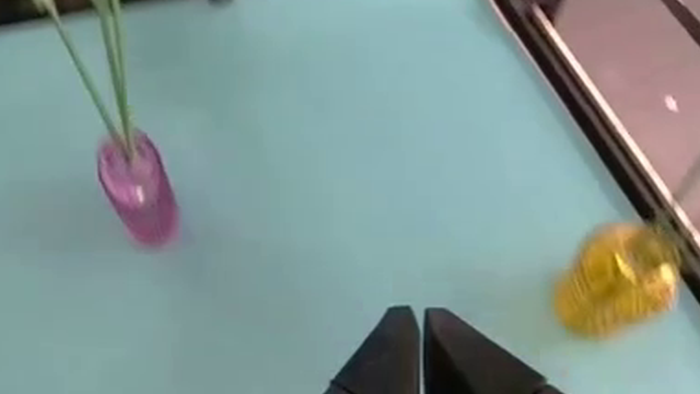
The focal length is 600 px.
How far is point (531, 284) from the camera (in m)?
0.498
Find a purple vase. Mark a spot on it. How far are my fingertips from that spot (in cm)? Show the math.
Where the fingertips would meet: at (433, 331), depth ≈ 10.9 cm
Purple vase: at (135, 183), depth ≈ 42.2 cm
Forward = object depth - fingertip depth = 42.2 - 10.9 = 31.3 cm
Right of the fingertips ≈ -18.0 cm
Down from the fingertips ≈ -5.1 cm
Distance = √(forward² + right² + down²) = √(31.3² + (-18.0)² + (-5.1)²) = 36.5 cm
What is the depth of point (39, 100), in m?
0.530
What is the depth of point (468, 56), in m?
0.613
